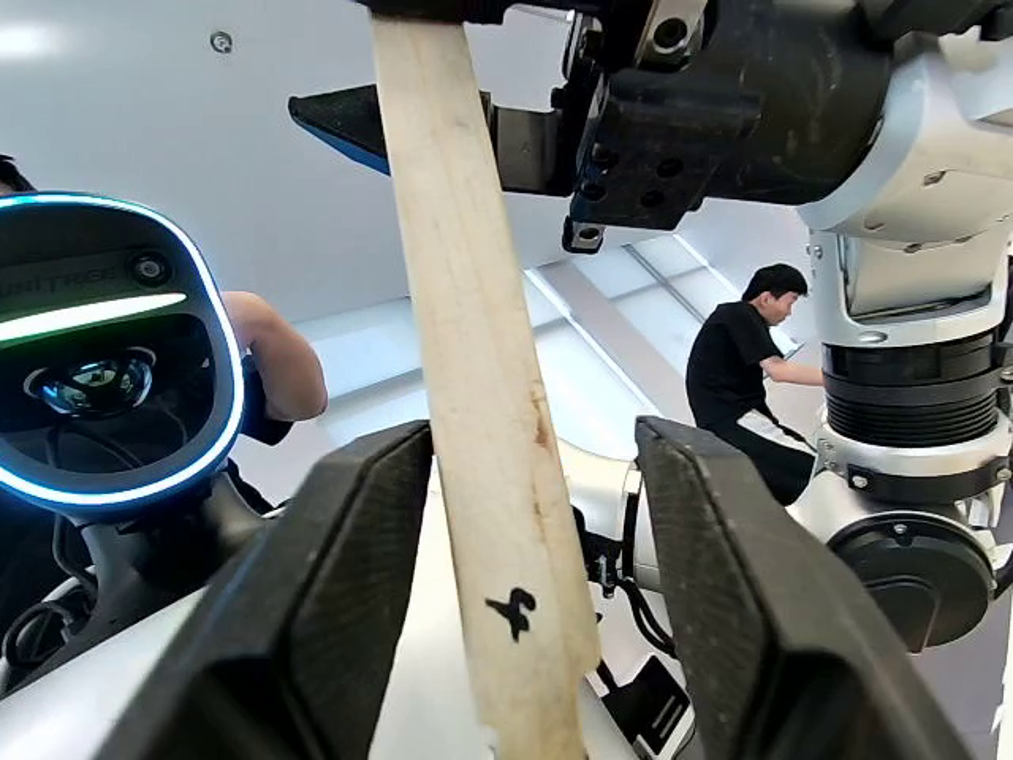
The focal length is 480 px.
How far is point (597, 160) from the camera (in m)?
0.122
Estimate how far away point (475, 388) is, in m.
0.087
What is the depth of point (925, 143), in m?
0.136
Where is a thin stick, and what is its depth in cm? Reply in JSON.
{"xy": [518, 566], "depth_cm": 8.0}
